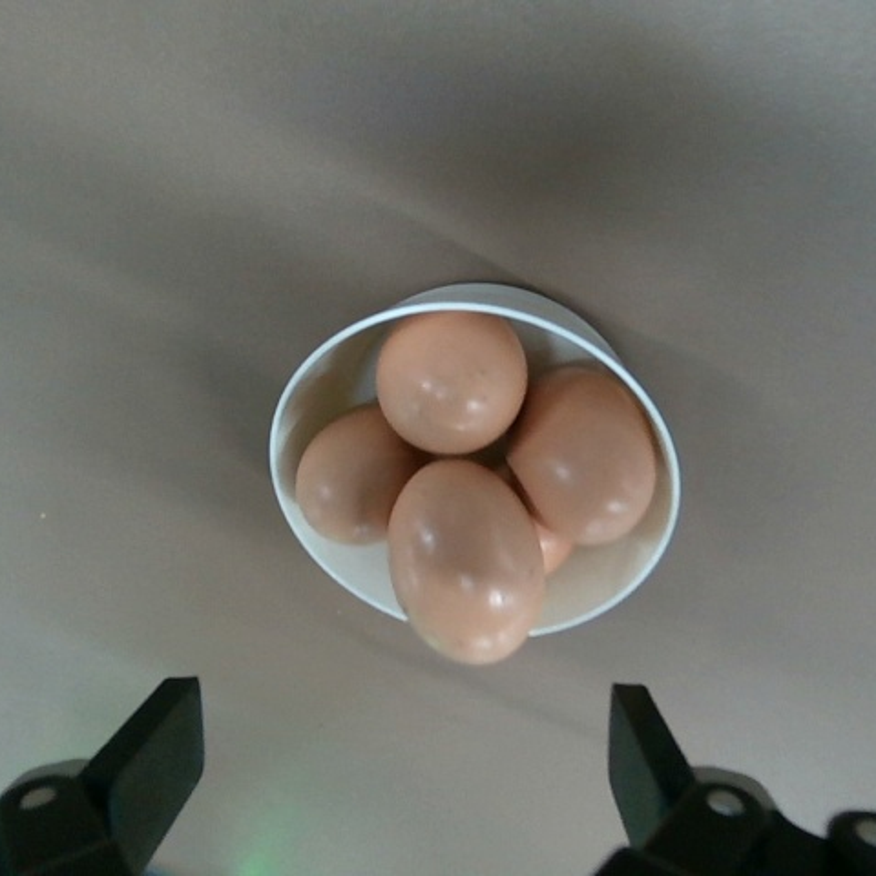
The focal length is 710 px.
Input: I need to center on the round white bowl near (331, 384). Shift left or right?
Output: left
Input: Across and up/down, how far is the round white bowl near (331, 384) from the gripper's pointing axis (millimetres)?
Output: 27 left, 71 up
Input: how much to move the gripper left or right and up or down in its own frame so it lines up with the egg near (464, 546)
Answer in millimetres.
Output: 13 right, 29 up
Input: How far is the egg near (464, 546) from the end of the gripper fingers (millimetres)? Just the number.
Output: 42
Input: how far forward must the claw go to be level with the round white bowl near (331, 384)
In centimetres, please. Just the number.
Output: 6
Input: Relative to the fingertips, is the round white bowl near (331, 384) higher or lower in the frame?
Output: higher
